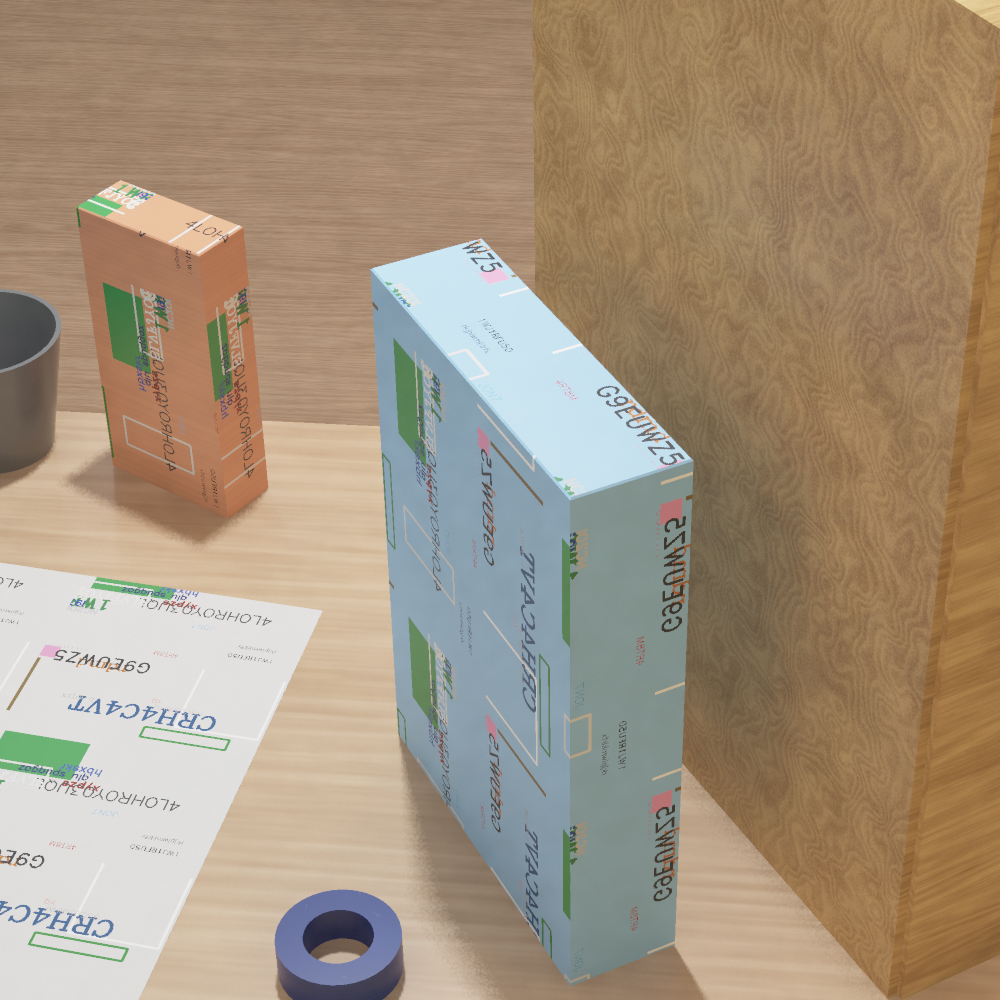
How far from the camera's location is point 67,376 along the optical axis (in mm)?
2637

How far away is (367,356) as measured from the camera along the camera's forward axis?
8.721 feet

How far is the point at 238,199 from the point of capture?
9.632ft

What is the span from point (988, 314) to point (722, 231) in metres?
0.169

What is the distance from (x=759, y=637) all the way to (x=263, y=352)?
1.660 m

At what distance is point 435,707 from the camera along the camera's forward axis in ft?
3.725

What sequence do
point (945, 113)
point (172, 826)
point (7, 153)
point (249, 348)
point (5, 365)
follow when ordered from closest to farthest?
point (945, 113) → point (172, 826) → point (249, 348) → point (5, 365) → point (7, 153)

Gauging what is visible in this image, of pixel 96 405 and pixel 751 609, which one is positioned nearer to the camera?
pixel 751 609

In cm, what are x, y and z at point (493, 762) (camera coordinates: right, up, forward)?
(-0.3, -11.8, 108.0)

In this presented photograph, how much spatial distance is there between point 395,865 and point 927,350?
40.1 centimetres

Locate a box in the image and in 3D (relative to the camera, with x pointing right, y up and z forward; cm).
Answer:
(535, 601), at (1.4, -4.1, 97.1)

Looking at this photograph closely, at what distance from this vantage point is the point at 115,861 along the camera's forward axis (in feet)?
3.737

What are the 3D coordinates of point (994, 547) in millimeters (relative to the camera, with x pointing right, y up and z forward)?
(189, -18, 918)

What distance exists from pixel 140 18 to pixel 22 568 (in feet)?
7.061

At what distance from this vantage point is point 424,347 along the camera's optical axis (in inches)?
39.54

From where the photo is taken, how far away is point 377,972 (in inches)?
41.60

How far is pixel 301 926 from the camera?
1.079 meters

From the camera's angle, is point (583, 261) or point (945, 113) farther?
point (583, 261)
